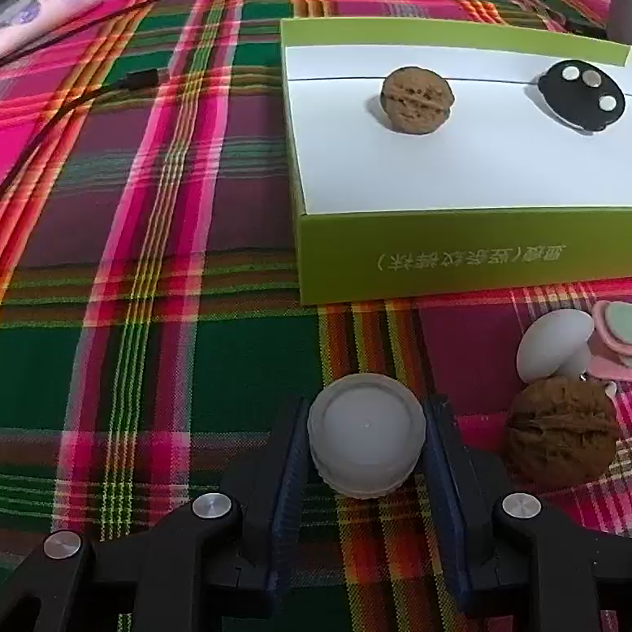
The physical width of the walnut comes out to 3.1 cm.
Comparing how far the black remote and the box are from the camera, the nearer is the box.
Between the tabletop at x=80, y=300 and the small round white ball, the object deeper in the scene is the tabletop.
